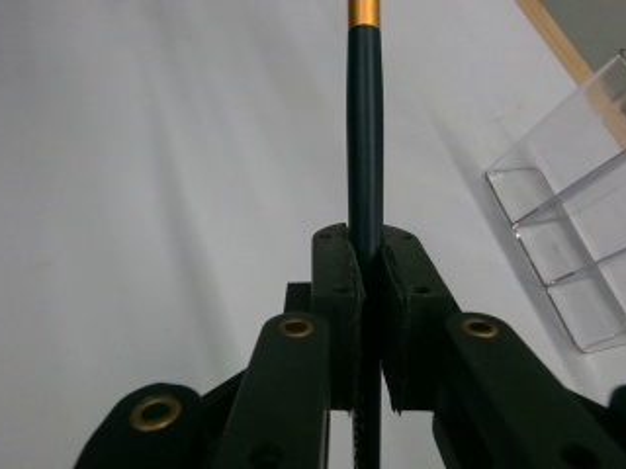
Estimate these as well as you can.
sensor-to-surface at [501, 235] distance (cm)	25.9
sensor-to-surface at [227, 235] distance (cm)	19.8
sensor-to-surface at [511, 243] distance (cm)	25.9
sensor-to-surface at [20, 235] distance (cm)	16.8
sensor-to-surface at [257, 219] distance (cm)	20.7
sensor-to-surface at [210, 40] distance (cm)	25.3
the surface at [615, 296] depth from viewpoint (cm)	21.3
